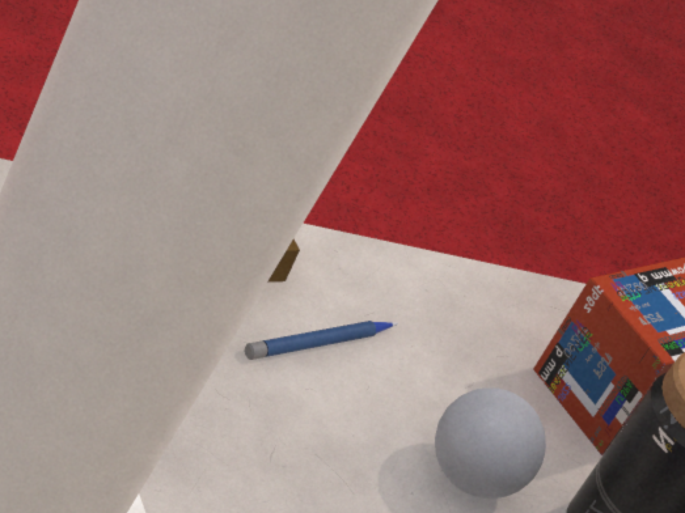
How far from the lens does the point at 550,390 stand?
0.969m

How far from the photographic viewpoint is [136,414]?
45.7 cm

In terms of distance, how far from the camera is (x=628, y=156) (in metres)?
2.467

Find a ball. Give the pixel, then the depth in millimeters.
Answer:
[490, 442], 851 millimeters

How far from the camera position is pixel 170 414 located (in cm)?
46.8

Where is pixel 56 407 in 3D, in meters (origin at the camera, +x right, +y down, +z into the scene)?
(-0.076, 0.040, 0.451)

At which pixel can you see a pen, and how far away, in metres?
[314, 339], 0.920 metres

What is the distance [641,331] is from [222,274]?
20.91 inches

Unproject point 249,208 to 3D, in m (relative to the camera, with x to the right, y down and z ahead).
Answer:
(-0.022, -0.011, 0.399)

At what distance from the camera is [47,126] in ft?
1.340

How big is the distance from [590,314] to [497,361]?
66 mm

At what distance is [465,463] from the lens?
2.807 ft

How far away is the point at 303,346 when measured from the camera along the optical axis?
91.6cm

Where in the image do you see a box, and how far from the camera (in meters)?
[655, 329], 0.918 meters

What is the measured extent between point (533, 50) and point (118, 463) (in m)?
2.178

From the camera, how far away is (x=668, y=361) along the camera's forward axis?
902 mm

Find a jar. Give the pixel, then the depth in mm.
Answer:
(672, 466), 822 mm
